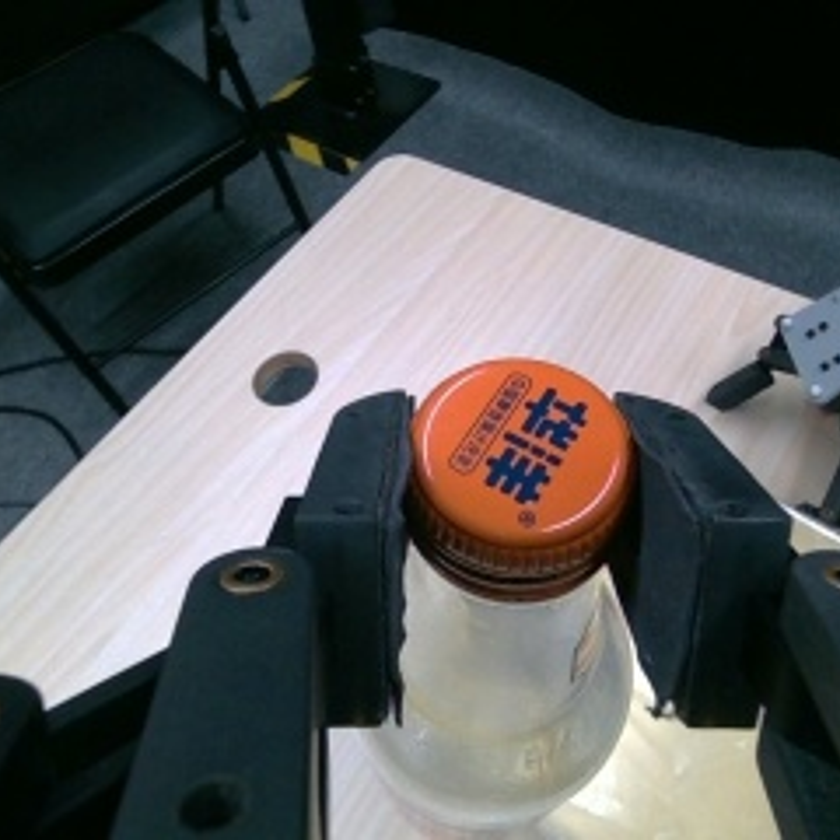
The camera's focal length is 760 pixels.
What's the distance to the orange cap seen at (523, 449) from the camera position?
9.2 centimeters
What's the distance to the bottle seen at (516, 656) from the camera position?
11.3 centimeters
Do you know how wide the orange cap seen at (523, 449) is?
2.5 centimeters
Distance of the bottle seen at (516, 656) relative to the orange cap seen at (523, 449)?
3.8 centimeters
